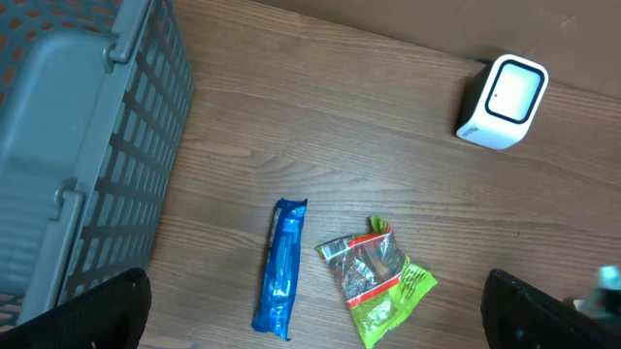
Gripper yanks the green packet at (x=384, y=284) sideways, camera view: which way does it go, left or right?

left

From the camera's view, which side of the gripper is the blue packet at (x=273, y=316) on, right or left?

left

Gripper yanks the green packet at (x=384, y=284) sideways, camera view: which way does it go, left or right?

left

